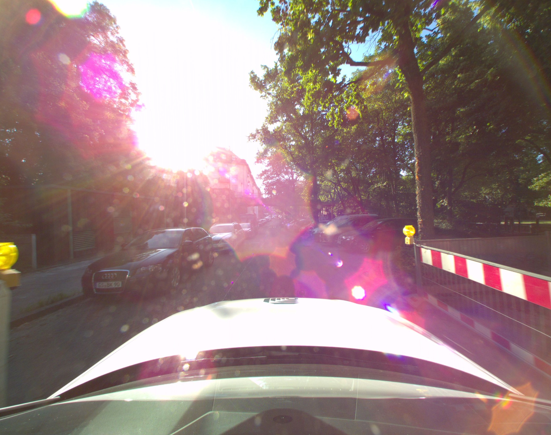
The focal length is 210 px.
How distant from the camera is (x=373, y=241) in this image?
872cm

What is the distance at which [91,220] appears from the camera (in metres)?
9.29

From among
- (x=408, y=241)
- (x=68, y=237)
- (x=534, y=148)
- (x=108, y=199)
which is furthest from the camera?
(x=534, y=148)

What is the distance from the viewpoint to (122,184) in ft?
77.7

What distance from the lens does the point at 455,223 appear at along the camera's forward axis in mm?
12888

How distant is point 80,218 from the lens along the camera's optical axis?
8.75 m

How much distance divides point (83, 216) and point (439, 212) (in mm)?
23986

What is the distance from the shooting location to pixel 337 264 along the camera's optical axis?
7.17 m

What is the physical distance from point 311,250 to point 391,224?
3817mm

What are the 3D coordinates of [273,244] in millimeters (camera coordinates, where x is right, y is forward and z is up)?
(-122, 13450, -1702)

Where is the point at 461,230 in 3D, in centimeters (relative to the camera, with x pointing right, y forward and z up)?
(1115, 1252, -78)

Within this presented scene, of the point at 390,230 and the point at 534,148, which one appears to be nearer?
the point at 390,230

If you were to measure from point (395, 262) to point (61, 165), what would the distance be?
18.3 m

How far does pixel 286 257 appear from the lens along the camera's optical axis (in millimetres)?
8682

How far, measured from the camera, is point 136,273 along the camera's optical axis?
424 centimetres

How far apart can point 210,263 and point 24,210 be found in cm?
701

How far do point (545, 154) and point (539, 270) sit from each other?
26.0 metres

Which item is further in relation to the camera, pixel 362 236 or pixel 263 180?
pixel 263 180

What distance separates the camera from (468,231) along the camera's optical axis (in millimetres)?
12357

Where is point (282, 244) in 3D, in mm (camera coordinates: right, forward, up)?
(487, 13279, -1697)

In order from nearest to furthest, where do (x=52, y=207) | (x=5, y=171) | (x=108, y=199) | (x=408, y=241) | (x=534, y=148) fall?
(x=408, y=241), (x=52, y=207), (x=108, y=199), (x=5, y=171), (x=534, y=148)

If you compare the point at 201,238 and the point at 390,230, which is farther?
the point at 390,230

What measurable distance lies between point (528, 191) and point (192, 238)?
2431 inches
